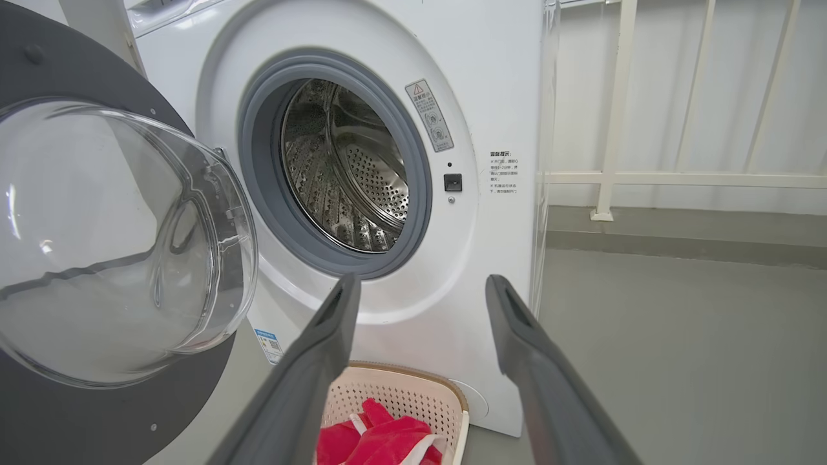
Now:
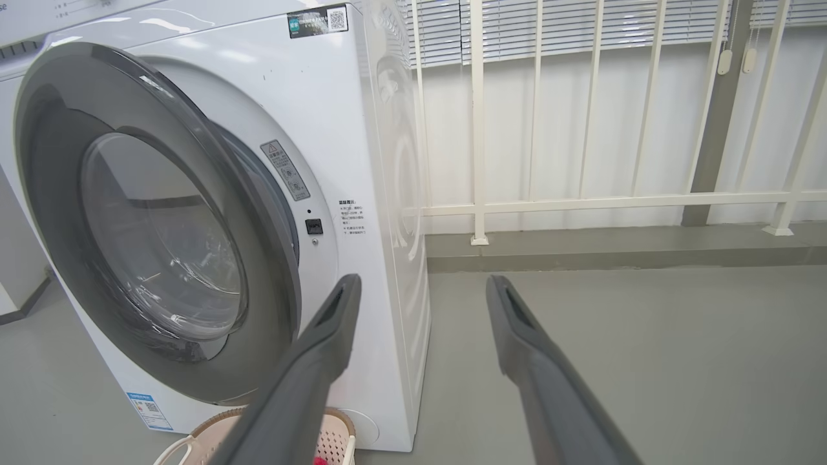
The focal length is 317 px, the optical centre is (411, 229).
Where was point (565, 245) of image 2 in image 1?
[713, 230]
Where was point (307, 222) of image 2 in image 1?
[446, 177]
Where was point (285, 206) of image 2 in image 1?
[424, 158]
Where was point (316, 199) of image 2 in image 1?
[461, 150]
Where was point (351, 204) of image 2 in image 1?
[505, 156]
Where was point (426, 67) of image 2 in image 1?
[565, 7]
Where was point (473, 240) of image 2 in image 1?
[593, 215]
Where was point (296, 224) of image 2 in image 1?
[433, 179]
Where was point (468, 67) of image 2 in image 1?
[614, 6]
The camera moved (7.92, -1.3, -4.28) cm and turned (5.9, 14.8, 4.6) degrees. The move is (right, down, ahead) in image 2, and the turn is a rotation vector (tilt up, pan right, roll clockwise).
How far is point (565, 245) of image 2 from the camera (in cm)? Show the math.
Match in image 1: (713, 230)
Lens distortion: too large to triangulate
Depth ≈ 117.0 cm
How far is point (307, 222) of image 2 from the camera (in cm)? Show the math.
Match in image 1: (446, 177)
Lens distortion: small
With the camera's turn undone = (446, 177) rotated by (-5.9, -14.8, -4.6) degrees = (361, 211)
Parallax in x = 361 - 307 = 54 px
Pixels from centre = 361 - 411 = -50 px
Depth = (focal length · move right - pixels from centre · move ahead) / parallax = (317 · 7.92 - (-50) · (-4.28)) / 54 = (2510.64 - 214) / 54 = 2296.64 / 54 = 42.5 cm
